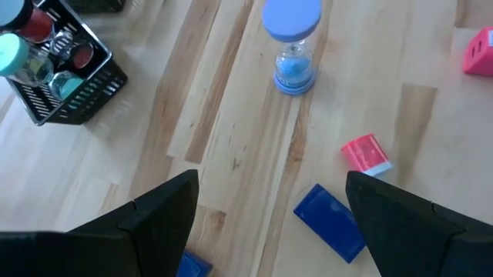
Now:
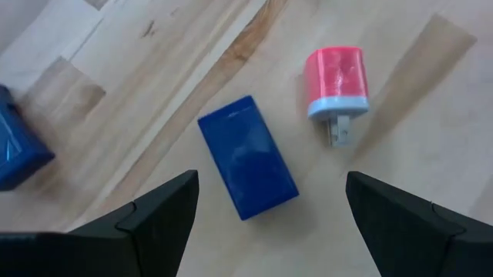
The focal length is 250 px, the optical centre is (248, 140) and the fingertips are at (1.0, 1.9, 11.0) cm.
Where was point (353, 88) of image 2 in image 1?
[378, 159]
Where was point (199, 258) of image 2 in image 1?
out of view
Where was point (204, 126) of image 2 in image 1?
[300, 213]
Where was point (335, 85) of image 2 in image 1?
[367, 162]
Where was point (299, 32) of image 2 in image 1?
[325, 129]
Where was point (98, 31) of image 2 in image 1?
[205, 176]
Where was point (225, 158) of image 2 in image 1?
[322, 230]
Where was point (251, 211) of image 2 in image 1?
[350, 256]
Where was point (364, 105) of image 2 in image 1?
[390, 166]
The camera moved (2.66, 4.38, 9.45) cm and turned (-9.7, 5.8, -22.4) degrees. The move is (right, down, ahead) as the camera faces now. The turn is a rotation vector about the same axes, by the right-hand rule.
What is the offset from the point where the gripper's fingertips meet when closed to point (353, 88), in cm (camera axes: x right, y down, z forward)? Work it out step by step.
Same point in image 1: (378, 159)
Lens distortion: small
Corrected for the turn = (378, 159) rotated by (9.7, -5.8, 22.4) degrees = (338, 158)
Shift in y = 158 - 88 = 70 px
Pixels from centre = 158 - 140 = 18 px
Depth = (focal length × move down - pixels from centre × move ahead) / shift = (250 × 4.38 - 18 × 9.45) / 70 = (1095 - 170.1) / 70 = 924.9 / 70 = 13.2 cm
Right of the camera = (x - centre x) × depth / focal length = (353 - 248) × 13.2 / 250 = 5.5 cm
Down from the camera = (y - centre y) × depth / focal length = (88 - 140) × 13.2 / 250 = -2.7 cm
Offset = (right, down, depth) - fingertips = (5.5, -2.7, 13.2) - (1.0, 1.9, 11.0) = (4.5, -4.6, 2.2) cm
Would the fingertips close on that exact spot? no
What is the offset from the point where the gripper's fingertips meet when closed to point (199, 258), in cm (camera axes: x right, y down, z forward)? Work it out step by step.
Same point in image 1: out of view, so can't triangulate
Estimated depth ≈ 14.6 cm
Right of the camera = (x - centre x) × depth / focal length = (199 - 248) × 14.6 / 250 = -2.9 cm
Down from the camera = (y - centre y) × depth / focal length = (258 - 140) × 14.6 / 250 = 6.9 cm
Offset = (right, down, depth) - fingertips = (-2.9, 6.9, 14.6) - (1.0, 1.9, 11.0) = (-3.9, 5.0, 3.6) cm
Would the fingertips close on that exact spot? no
